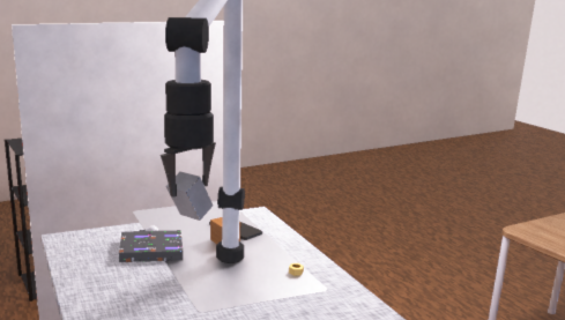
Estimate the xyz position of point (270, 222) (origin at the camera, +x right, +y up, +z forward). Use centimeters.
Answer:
(-3.2, -17.4, 172.6)

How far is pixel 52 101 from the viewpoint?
1.76m

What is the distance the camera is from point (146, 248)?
4.767 ft

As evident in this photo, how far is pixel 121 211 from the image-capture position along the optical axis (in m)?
1.95

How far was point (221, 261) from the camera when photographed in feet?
4.81

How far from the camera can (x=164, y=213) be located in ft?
5.74

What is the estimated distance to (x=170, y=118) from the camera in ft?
3.08

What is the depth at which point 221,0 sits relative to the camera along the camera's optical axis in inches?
42.60

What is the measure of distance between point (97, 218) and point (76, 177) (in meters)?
0.16

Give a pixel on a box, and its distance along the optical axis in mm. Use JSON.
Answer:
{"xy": [150, 246], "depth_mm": 1467}

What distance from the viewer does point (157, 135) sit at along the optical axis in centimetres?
193.3

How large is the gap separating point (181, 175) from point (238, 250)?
502mm

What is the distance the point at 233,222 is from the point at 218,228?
0.362ft

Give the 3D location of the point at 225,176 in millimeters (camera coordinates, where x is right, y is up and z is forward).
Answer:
(-130, -37, 1410)

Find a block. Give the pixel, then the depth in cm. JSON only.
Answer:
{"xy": [191, 196], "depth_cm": 97.0}

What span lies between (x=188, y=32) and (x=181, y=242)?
0.72m

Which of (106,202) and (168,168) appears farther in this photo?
(106,202)
